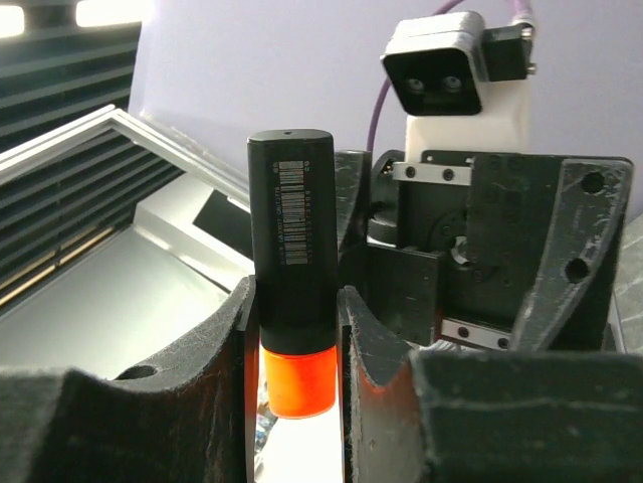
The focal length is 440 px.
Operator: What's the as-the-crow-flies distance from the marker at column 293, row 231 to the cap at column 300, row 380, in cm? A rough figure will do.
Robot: Between the marker at column 293, row 231 and the cap at column 300, row 380, the distance is 6 centimeters.
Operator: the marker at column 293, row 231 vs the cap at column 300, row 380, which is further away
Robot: Comparing the marker at column 293, row 231 with the cap at column 300, row 380, the object at greater depth is the cap.
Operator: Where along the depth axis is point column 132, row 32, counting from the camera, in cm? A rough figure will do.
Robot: In this image, the depth of point column 132, row 32 is roughly 315 centimeters.
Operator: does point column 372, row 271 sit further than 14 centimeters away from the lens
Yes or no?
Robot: Yes.
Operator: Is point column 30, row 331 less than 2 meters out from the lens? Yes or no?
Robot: No.
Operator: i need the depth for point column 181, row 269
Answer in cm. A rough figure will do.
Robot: Measured from the camera, point column 181, row 269 is 427 centimeters away.
